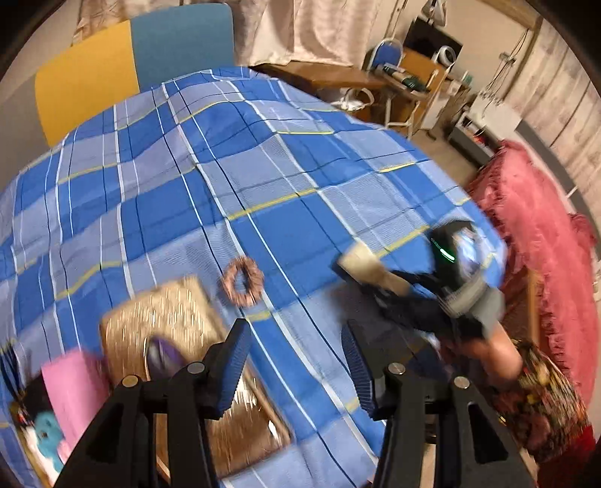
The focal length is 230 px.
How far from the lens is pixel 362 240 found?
369 millimetres

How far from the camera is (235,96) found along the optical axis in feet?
1.494

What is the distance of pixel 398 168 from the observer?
493 mm

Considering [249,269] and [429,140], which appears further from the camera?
[429,140]

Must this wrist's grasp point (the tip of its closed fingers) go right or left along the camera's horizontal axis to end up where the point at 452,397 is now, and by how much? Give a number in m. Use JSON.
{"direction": "right", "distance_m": 0.055}

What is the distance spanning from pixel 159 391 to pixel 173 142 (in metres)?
0.527

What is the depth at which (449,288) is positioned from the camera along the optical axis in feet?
0.594

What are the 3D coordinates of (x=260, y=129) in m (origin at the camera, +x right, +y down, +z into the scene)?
(-0.073, -0.281, 0.427)

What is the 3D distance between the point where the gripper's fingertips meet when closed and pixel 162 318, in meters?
0.113

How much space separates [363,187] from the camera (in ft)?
1.401

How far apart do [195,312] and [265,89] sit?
648mm

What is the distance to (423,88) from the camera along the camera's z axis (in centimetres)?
114.8

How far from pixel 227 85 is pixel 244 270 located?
0.540 meters

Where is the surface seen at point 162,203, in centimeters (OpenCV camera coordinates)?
(-22.8, -10.1, 34.1)

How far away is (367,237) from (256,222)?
18.3cm

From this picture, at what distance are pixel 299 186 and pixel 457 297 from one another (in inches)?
12.52

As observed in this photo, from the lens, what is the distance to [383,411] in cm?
6.2

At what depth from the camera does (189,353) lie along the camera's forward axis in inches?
6.08

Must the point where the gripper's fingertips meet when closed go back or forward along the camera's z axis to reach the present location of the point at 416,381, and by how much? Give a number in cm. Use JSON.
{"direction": "back", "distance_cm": 6.3}

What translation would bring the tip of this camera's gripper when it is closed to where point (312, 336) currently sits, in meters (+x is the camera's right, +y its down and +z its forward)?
(0.022, 0.059, 0.151)

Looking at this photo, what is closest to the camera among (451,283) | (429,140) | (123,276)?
(451,283)

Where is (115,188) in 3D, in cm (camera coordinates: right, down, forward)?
(-38.7, -15.9, 36.9)

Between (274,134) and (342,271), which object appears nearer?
(342,271)

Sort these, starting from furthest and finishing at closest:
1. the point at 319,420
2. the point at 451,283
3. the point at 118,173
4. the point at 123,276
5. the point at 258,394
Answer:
the point at 118,173
the point at 123,276
the point at 319,420
the point at 451,283
the point at 258,394

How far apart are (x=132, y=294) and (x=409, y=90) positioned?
5.902 feet

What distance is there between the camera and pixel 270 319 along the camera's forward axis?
0.284m

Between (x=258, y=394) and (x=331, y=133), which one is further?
(x=331, y=133)
